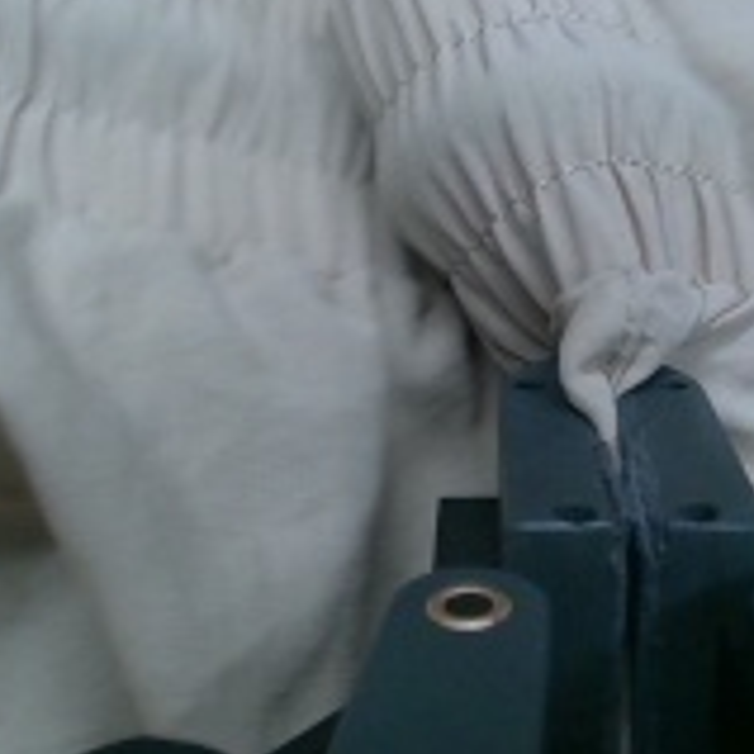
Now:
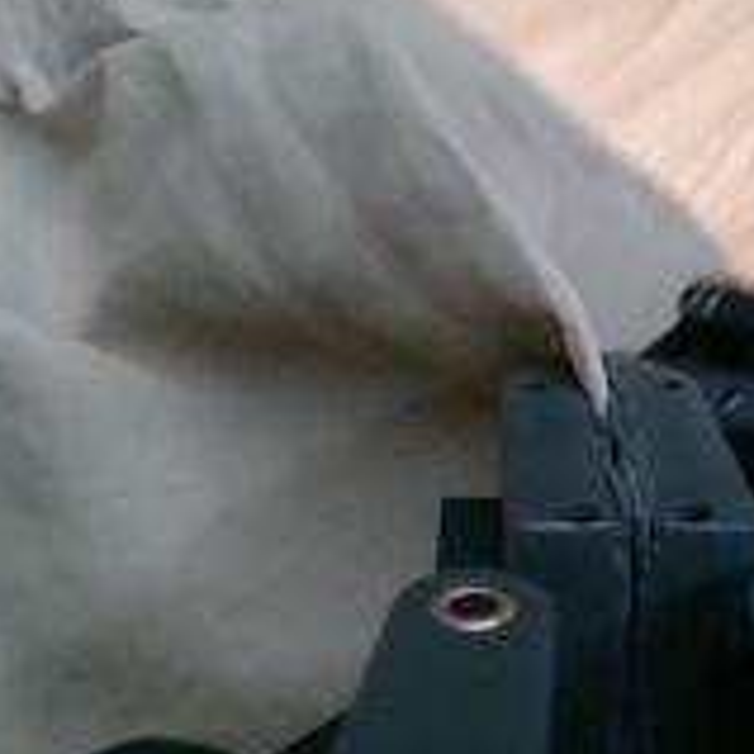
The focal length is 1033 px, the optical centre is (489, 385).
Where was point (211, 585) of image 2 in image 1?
hidden
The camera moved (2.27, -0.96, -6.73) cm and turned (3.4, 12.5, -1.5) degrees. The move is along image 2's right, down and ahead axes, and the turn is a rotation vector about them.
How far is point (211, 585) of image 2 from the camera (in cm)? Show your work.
Same point in image 1: hidden, so can't triangulate
Estimated depth ≈ 19.3 cm
